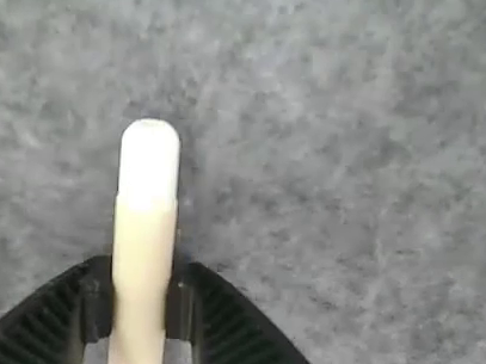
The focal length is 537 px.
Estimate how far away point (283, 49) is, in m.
0.11
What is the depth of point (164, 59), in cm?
10.7
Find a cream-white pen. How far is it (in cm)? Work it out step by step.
Location: (145, 223)
Endpoints: (115, 294), (166, 299)
Span in the image = sqrt((166 - 115)^2 + (299 - 294)^2) = 51 px
Physical span: about 1.1 cm
Distance from the camera = focal length * physical span / span in the image = 537 * 1.1 / 51 = 11.6 cm
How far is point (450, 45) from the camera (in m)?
0.11
